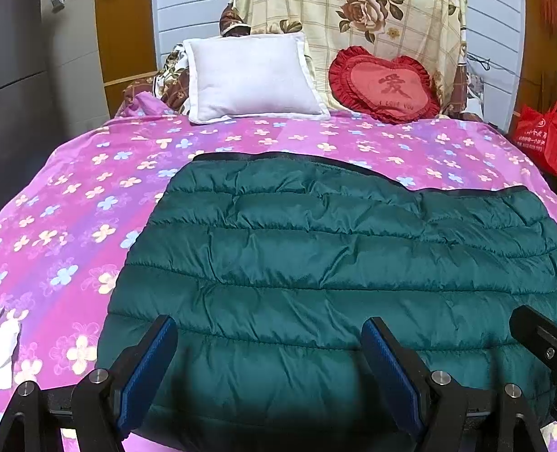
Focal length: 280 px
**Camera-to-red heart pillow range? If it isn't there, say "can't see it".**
93.3cm

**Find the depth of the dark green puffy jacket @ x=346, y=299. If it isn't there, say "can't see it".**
15.3cm

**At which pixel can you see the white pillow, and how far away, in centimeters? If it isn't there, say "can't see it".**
x=252, y=76, 77.4cm

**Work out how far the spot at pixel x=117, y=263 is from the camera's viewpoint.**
29.8cm

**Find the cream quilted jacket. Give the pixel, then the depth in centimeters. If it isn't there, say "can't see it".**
can't see it

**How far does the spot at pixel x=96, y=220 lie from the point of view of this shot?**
37.3cm

